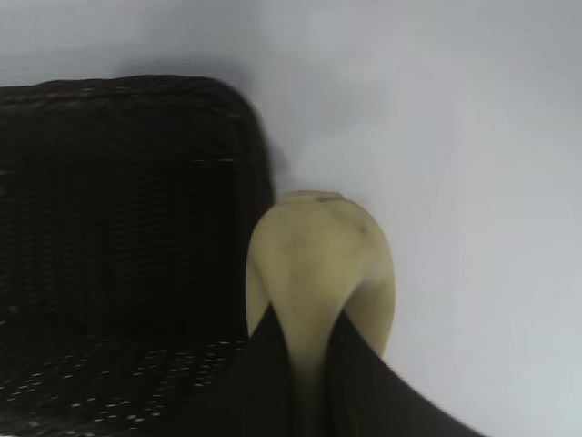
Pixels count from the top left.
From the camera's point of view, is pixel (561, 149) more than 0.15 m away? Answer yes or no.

Yes

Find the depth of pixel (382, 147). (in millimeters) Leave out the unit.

303

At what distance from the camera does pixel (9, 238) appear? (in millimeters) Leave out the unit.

361

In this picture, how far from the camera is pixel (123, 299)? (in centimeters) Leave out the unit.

34.0

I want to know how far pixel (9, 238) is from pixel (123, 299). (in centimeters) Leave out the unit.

10.6

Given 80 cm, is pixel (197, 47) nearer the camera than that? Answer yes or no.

Yes

